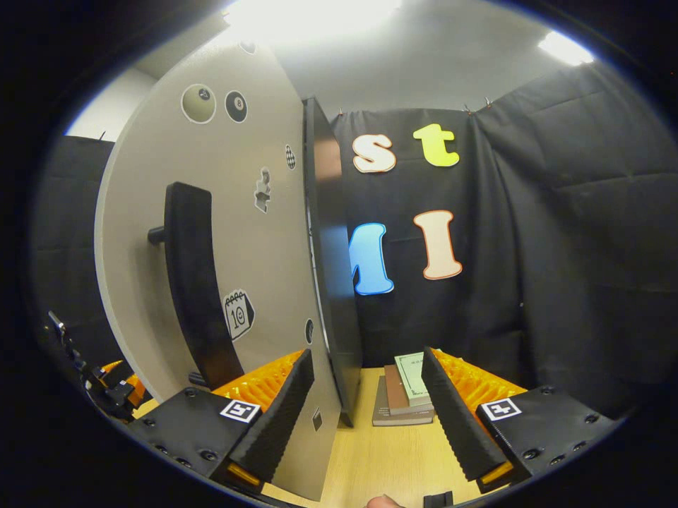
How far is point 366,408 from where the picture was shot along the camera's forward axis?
0.518 metres

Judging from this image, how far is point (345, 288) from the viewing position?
1.935 feet

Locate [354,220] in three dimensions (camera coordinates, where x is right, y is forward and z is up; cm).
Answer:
(5.9, 90.0, 15.3)

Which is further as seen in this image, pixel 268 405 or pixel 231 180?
pixel 231 180

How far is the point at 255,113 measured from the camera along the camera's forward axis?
22.4 centimetres

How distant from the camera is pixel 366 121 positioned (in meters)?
0.978

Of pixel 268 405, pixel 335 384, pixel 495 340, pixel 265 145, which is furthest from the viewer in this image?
pixel 495 340

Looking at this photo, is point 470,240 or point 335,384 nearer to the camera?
point 335,384

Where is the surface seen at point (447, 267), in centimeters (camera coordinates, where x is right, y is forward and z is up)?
(42.9, 82.6, -5.8)

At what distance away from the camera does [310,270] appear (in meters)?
0.401

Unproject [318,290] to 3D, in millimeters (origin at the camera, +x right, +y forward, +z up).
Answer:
(-38, 412, -76)

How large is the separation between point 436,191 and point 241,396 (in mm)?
987

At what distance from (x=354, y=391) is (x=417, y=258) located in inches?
23.54

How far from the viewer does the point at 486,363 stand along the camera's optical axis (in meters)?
0.728

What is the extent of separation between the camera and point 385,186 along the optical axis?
904 mm

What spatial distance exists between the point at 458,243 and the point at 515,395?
0.882 meters

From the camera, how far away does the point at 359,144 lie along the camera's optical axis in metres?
0.945

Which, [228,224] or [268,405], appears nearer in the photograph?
[268,405]

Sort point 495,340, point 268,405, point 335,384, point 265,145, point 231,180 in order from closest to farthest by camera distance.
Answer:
point 268,405
point 231,180
point 265,145
point 335,384
point 495,340

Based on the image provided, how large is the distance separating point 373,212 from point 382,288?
348 mm

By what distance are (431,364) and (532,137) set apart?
3.395 feet

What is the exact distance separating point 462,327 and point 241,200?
92.9cm

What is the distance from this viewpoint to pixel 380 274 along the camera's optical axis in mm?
852
